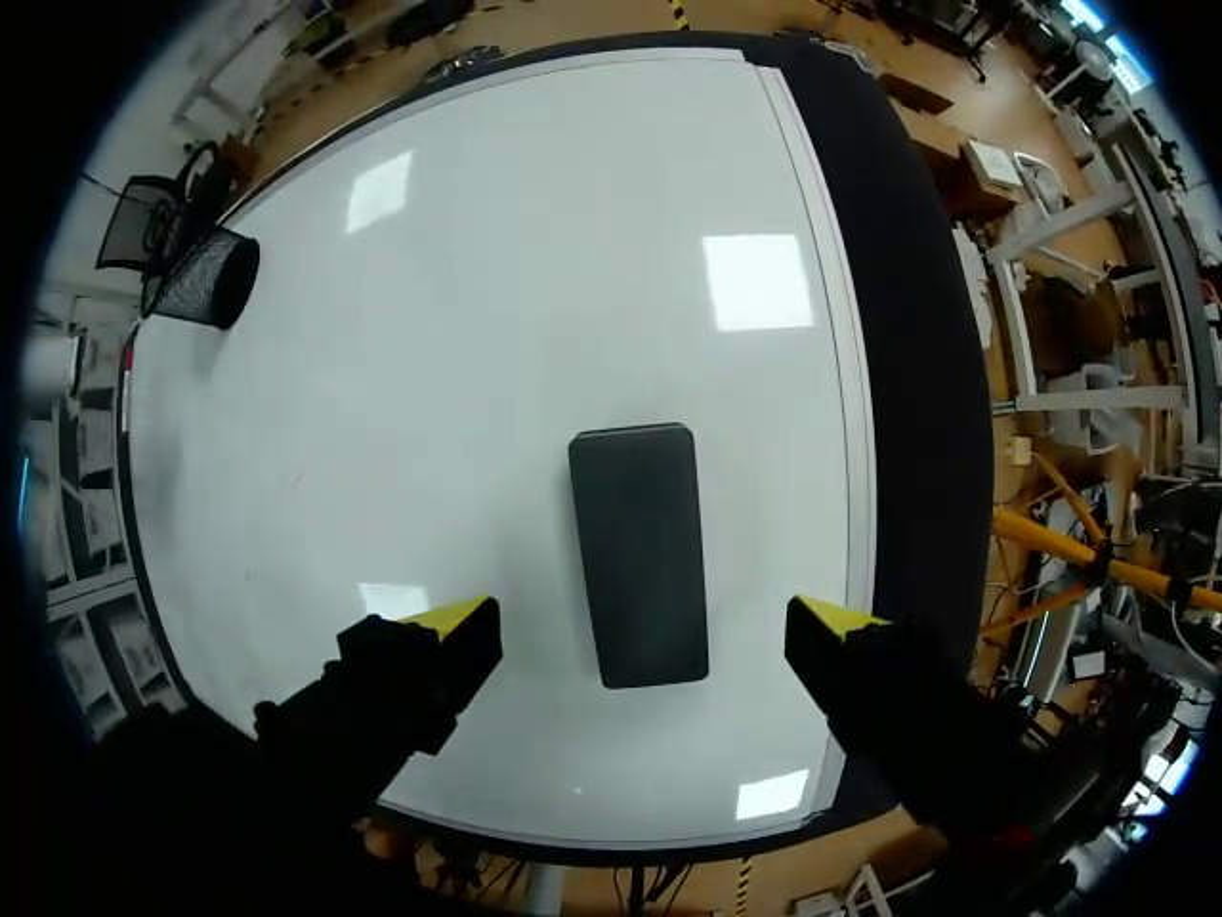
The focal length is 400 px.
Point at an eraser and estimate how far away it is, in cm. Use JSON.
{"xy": [640, 554], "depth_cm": 15.0}
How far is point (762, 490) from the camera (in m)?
0.18
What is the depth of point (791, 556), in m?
0.18
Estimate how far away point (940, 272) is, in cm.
17.3
